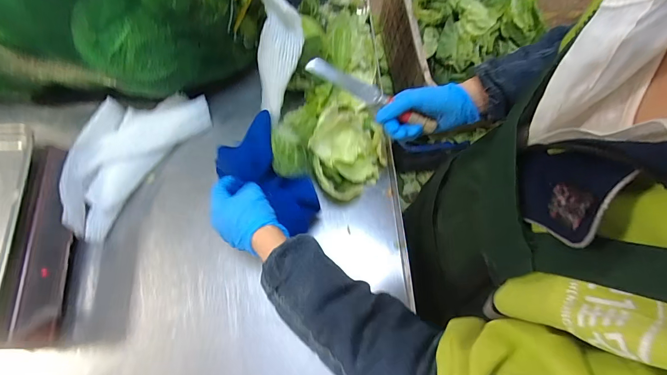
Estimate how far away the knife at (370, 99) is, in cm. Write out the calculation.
Edges: (308, 61), (434, 129)
True span across the view ~ 21.0 cm
Span in pixels = sqrt((434 - 308)**2 + (129 - 61)**2) = 143 px
Focal length ~ 350 px
Depth = focal length * true span / span in pixels = 350 * 21.0 / 143 = 51.4 cm
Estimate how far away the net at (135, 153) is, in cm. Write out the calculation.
Edges: (202, 96), (74, 233)
True span across the view ~ 32.6 cm
Span in pixels = sqrt((202 - 74)**2 + (233 - 96)**2) = 187 px
Depth = focal length * true span / span in pixels = 350 * 32.6 / 187 = 61.0 cm
